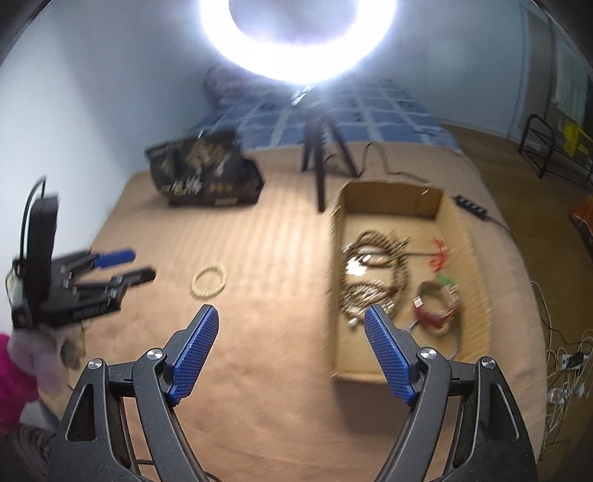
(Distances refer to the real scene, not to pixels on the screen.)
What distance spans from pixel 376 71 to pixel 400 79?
0.574 feet

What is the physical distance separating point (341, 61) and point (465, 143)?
4.721 feet

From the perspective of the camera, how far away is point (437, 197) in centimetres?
30.2

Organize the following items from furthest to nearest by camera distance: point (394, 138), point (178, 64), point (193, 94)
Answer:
point (193, 94) → point (178, 64) → point (394, 138)

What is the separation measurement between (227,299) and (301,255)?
0.404 ft

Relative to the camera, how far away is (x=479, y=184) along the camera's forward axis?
1.259 feet

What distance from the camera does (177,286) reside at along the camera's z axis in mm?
327

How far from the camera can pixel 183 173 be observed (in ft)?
1.32

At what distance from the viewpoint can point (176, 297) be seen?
12.35 inches

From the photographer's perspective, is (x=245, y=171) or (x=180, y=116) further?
(x=180, y=116)

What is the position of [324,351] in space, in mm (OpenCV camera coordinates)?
(33, 126, 240)

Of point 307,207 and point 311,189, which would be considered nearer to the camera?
point 307,207

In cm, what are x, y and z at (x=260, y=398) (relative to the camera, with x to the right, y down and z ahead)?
(-4.0, 17.8, 21.2)

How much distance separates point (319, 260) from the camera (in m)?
0.32

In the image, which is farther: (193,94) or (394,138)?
(193,94)

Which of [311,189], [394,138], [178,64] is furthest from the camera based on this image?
[178,64]

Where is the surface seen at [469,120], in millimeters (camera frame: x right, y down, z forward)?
(1341, -937, 1211)

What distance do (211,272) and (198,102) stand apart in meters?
0.98

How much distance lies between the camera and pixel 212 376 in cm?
23.2

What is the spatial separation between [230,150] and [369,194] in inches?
9.28

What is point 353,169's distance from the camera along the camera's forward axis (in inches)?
16.48

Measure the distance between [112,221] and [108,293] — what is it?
1.629ft

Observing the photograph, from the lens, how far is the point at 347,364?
221 mm
